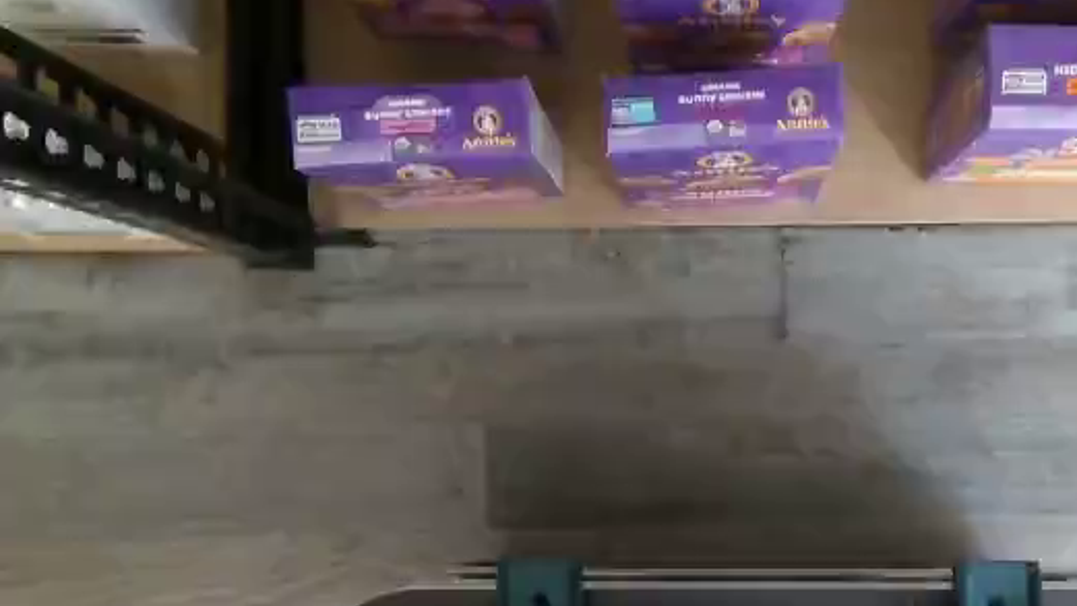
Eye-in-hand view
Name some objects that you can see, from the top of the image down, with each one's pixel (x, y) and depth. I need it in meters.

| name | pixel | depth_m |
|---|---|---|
| purple snack box | [732, 137] | 0.717 |
| black perforated metal bracket | [71, 137] | 0.616 |
| purple snack box | [399, 145] | 0.719 |

